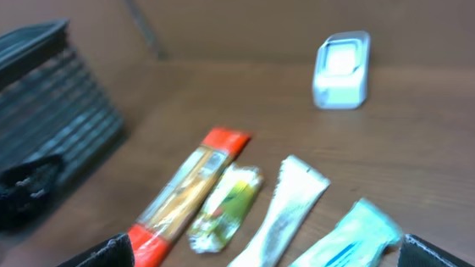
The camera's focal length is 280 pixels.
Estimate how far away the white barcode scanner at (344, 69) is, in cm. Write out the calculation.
Physical size ≈ 9.8 cm
Edge pixels: (315, 67), (367, 71)
Size in the image = √((367 − 315)² + (71 − 67)²) = 52 px
Depth = focal length × physical size / size in the image = 280 × 9.8 / 52 = 52.8 cm
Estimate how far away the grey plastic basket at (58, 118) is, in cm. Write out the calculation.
Physical size ≈ 26.0 cm
Edge pixels: (59, 20), (59, 152)
Size in the image = 152 − 20 = 132 px
Depth = focal length × physical size / size in the image = 280 × 26.0 / 132 = 55.2 cm
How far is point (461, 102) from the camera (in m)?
0.47
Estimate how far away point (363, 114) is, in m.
0.52
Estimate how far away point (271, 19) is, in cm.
67.3
